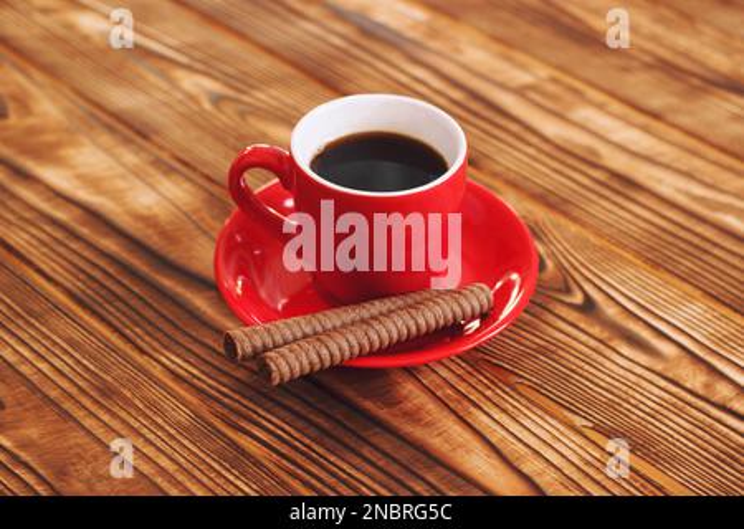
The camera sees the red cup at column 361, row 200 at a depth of 0.598 meters.
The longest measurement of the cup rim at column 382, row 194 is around 0.076 meters.
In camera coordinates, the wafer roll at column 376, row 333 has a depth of 0.598 meters.
